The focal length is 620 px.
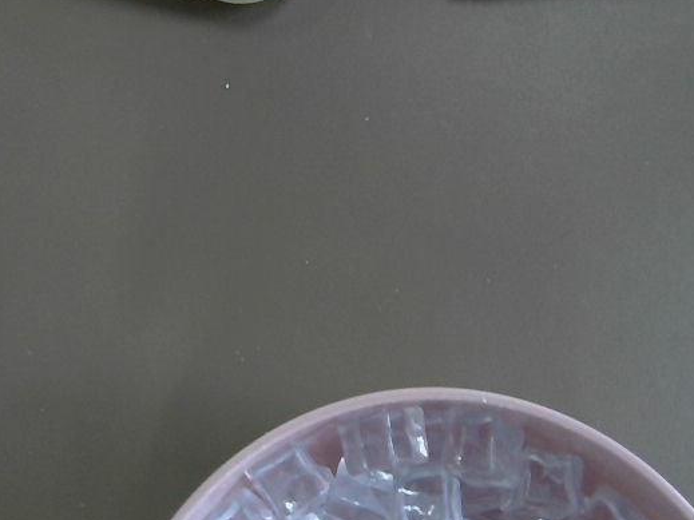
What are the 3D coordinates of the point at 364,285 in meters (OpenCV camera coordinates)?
(0.008, 0.012, 0.294)

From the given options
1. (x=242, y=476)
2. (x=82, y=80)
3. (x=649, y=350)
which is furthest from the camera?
(x=82, y=80)

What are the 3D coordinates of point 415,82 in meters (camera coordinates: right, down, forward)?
(0.034, -0.088, 0.306)

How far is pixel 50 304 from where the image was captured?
0.30 metres

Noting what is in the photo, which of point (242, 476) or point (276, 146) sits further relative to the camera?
point (276, 146)

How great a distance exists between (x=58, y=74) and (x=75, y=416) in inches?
6.70

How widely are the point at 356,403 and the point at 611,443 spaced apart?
0.258 ft

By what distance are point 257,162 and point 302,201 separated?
3.0 centimetres

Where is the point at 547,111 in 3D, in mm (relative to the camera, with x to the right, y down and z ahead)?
(97, -72, 303)

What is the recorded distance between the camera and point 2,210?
30.3cm

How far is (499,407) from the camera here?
195mm

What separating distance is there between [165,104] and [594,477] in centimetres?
25.2

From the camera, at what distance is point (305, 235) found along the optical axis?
0.977 feet

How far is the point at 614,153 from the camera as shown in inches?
11.78

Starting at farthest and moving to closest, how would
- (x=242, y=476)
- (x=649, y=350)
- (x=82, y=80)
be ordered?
(x=82, y=80) > (x=649, y=350) > (x=242, y=476)

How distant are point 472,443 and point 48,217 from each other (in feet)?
0.74

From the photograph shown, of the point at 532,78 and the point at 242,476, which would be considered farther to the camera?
the point at 532,78

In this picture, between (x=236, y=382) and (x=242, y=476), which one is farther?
(x=236, y=382)

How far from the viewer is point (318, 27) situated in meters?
0.31

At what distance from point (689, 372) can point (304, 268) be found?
0.18 m

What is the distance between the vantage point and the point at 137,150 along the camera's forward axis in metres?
0.30

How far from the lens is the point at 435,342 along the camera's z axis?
29.0 cm

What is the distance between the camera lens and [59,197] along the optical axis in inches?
11.94
